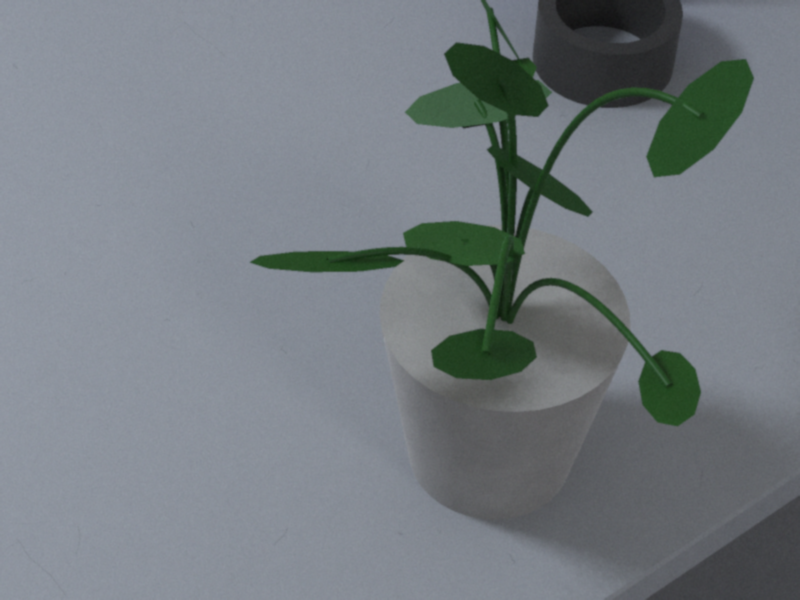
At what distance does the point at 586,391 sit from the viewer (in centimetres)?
100.0

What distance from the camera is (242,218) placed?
1247 millimetres

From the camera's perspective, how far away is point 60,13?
54.32 inches

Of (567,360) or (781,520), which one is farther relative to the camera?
(781,520)

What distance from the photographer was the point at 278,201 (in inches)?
49.55

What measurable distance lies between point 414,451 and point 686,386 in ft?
0.808

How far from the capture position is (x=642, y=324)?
3.925 feet

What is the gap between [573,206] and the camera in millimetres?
976

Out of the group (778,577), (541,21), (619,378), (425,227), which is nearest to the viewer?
(425,227)

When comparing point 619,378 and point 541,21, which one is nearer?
point 619,378

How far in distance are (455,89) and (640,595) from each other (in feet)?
1.013

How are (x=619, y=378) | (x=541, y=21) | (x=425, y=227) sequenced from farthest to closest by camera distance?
(x=541, y=21)
(x=619, y=378)
(x=425, y=227)

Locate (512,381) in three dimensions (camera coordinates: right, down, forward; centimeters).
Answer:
(5.8, 4.2, 100.3)

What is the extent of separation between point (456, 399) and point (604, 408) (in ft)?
0.599

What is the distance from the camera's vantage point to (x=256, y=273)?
1214 millimetres

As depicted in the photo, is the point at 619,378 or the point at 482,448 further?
the point at 619,378

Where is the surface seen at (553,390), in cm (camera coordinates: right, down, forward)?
(8.0, 4.7, 99.9)

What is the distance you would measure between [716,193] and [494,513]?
312 mm

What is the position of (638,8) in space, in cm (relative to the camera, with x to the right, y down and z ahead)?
(16.9, -20.6, 136.7)

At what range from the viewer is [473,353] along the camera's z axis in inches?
32.09

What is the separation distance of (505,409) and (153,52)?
487 millimetres

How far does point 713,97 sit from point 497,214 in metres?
0.430

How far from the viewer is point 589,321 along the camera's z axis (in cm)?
103.3
